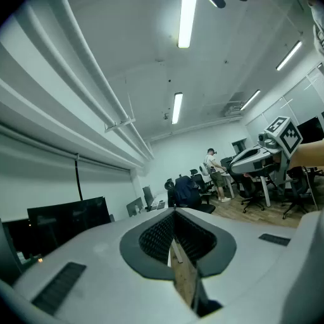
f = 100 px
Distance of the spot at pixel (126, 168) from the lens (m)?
About 2.51 m from the camera.
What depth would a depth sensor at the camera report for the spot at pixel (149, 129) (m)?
Roughly 3.79 m from the viewpoint.
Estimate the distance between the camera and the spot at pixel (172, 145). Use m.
3.81 m.
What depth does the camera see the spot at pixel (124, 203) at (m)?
That's 1.82 m.
